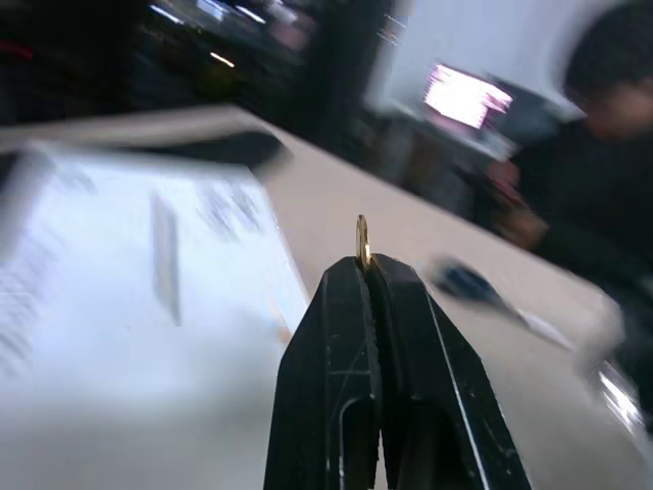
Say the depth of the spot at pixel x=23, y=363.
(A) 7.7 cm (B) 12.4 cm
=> B
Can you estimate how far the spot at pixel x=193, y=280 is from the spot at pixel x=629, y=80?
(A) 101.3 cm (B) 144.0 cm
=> A
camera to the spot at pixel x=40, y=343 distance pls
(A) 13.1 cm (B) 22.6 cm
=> A
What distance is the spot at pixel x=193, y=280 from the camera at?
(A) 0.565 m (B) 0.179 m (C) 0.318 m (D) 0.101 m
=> B
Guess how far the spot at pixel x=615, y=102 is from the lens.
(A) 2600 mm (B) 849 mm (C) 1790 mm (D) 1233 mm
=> B
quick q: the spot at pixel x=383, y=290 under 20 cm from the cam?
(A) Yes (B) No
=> A
